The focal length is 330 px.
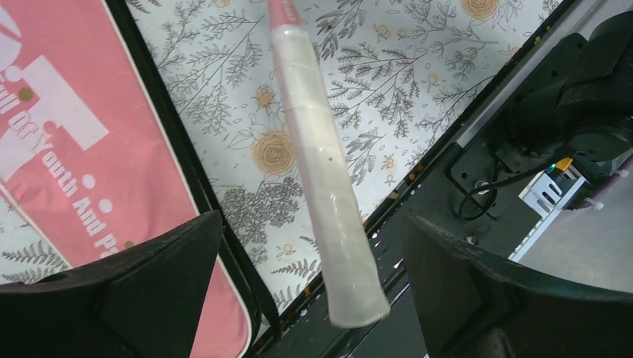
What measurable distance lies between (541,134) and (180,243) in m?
0.310

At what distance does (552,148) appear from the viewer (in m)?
0.297

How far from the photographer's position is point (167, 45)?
1.012ft

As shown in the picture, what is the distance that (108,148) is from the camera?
0.271 meters

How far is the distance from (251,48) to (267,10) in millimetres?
39

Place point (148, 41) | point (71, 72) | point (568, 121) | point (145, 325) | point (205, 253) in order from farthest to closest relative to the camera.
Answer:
point (148, 41) > point (71, 72) > point (568, 121) > point (205, 253) > point (145, 325)

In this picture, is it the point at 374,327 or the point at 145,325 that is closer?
the point at 145,325

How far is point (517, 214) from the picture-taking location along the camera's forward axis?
33.0 cm

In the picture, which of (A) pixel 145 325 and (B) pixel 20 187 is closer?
(A) pixel 145 325

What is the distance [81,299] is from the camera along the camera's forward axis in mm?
62

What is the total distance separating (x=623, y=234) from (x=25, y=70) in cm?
57.9

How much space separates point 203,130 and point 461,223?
26.6 centimetres

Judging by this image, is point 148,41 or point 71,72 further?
point 148,41

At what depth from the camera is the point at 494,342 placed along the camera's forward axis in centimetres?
7.3

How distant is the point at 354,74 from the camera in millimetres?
323

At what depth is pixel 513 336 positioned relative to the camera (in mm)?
67

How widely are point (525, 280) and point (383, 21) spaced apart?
30.8cm

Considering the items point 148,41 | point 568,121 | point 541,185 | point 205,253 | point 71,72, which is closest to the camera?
point 205,253

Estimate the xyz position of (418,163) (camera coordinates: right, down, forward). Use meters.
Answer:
(0.101, -0.016, 0.328)

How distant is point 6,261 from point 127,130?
167 mm

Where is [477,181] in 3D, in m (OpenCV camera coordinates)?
(0.157, 0.003, 0.323)

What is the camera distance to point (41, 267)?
0.295 metres

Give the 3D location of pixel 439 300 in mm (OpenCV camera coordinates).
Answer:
(39, 39, 105)
